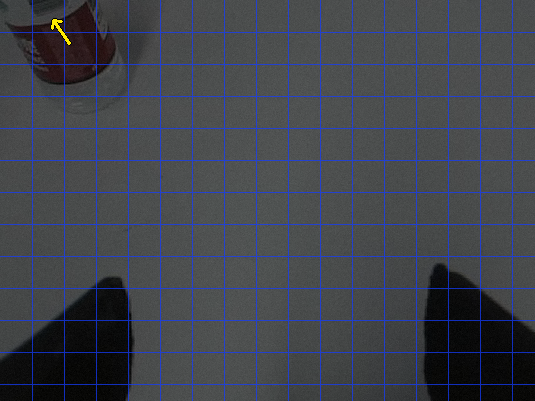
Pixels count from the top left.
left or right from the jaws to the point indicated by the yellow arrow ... left
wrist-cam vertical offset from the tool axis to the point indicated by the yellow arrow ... up by 2 cm
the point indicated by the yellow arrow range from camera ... 36 cm
